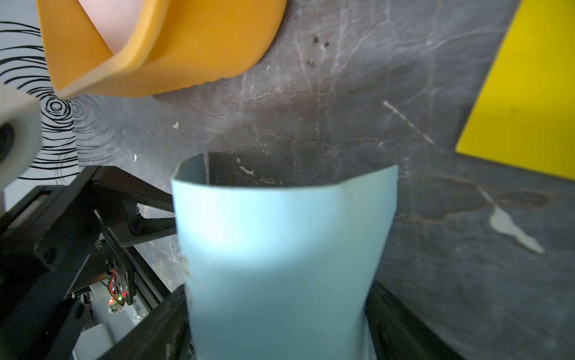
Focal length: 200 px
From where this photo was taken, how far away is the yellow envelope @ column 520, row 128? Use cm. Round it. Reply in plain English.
About 6 centimeters from the camera.
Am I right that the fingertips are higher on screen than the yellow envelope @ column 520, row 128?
No.
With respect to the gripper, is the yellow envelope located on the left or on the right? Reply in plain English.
Going by the photo, right.
